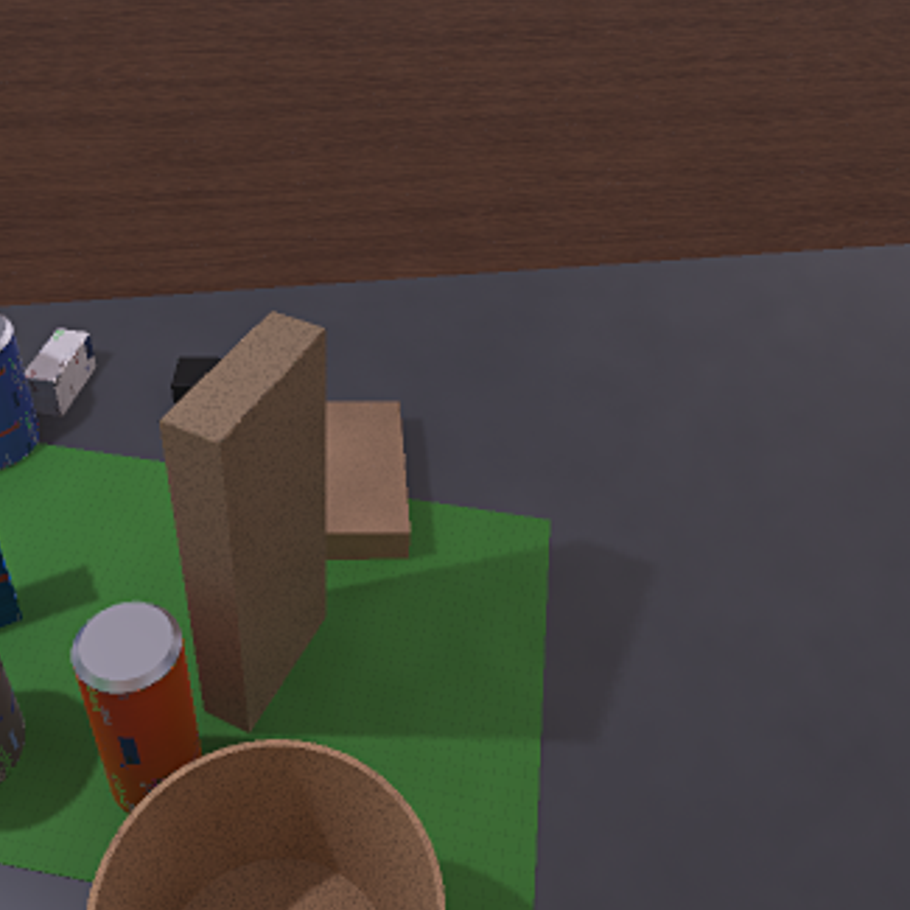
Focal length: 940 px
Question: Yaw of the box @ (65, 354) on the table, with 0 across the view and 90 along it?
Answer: 82°

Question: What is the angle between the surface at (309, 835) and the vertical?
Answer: 7°

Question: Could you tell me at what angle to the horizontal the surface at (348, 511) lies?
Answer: 0°

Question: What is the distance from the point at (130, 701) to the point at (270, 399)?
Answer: 15.9 centimetres

